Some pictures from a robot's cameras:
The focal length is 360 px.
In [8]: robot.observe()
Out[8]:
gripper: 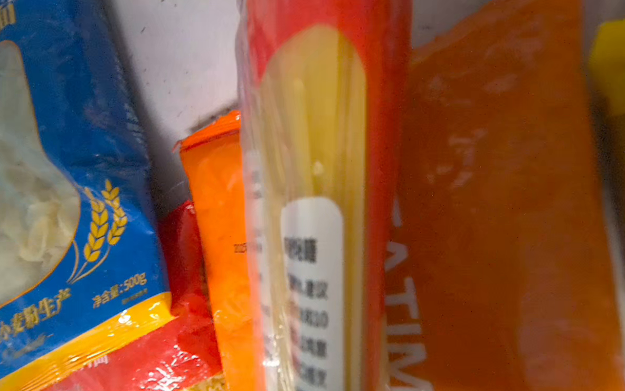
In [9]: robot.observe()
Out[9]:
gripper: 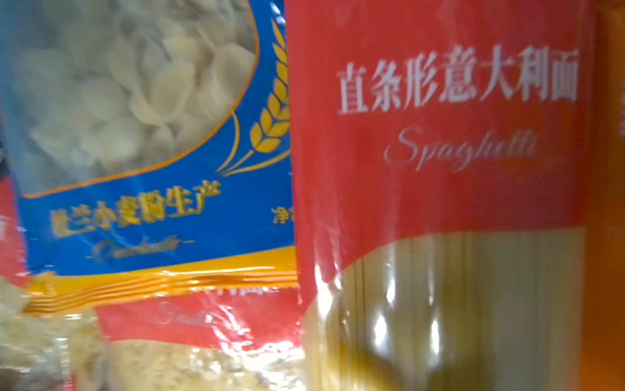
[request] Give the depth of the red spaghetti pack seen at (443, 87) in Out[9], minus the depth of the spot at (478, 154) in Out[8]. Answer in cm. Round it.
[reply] -3cm.
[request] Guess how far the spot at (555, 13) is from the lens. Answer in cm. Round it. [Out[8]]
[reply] 11cm.
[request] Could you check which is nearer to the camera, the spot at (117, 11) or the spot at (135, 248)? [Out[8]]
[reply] The spot at (135, 248).
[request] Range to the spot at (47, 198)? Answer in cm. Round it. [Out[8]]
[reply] 20cm.
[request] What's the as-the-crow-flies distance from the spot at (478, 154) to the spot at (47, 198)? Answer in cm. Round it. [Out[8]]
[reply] 22cm.
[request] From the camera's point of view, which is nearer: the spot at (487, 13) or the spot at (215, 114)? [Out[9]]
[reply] The spot at (487, 13).
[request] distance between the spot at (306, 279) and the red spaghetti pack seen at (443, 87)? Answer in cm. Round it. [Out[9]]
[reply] 6cm.
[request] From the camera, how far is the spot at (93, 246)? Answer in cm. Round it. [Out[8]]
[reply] 19cm.
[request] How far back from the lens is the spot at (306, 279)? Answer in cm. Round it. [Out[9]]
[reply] 10cm.
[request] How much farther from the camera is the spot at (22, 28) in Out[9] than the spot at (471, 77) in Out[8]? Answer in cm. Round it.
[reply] 4cm.
